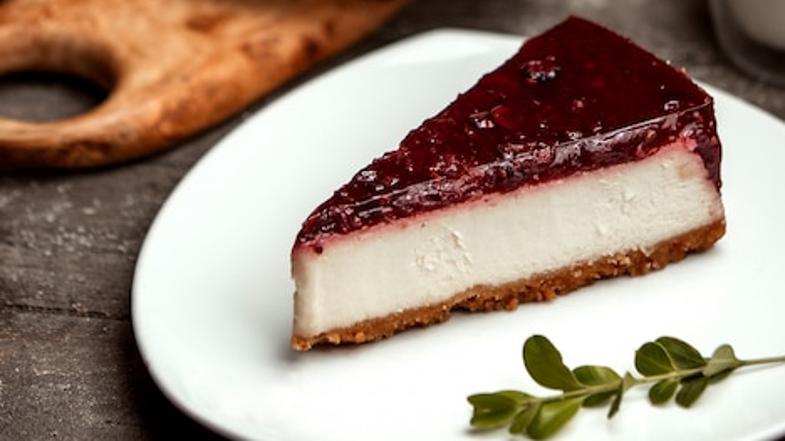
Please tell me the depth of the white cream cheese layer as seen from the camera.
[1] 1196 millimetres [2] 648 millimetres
2
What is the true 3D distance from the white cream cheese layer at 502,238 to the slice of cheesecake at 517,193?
13 millimetres
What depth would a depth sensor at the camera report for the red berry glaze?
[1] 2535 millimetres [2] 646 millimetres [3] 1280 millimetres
2
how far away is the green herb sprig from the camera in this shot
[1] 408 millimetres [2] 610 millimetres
2
